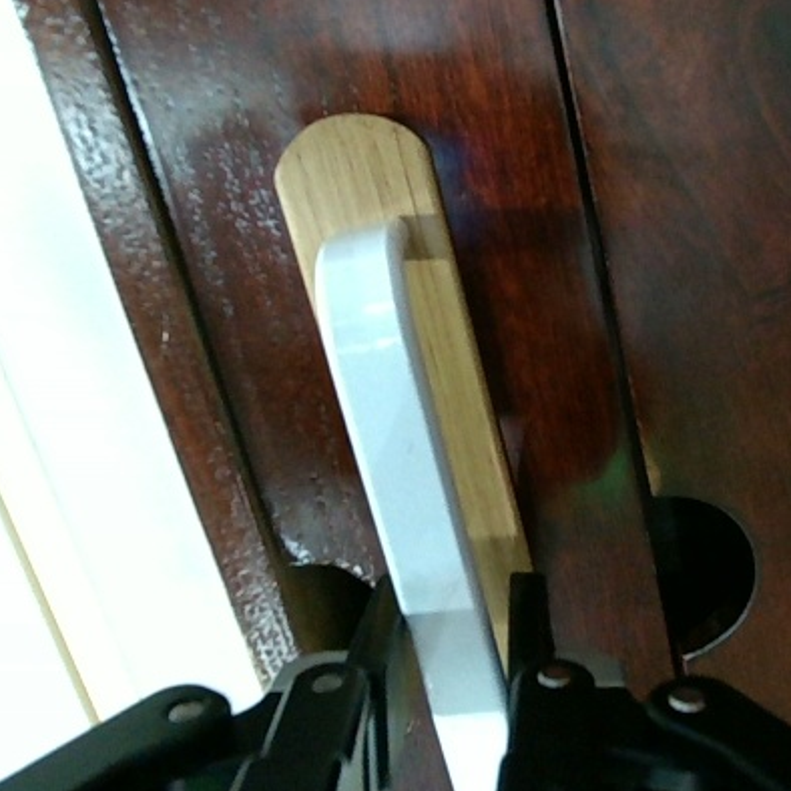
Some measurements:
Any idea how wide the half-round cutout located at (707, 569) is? 2.1 centimetres.
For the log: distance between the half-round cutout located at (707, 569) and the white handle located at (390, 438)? 8.5 centimetres.
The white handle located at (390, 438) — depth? 12.9 centimetres.
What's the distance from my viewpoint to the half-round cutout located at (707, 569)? 17.3 centimetres.
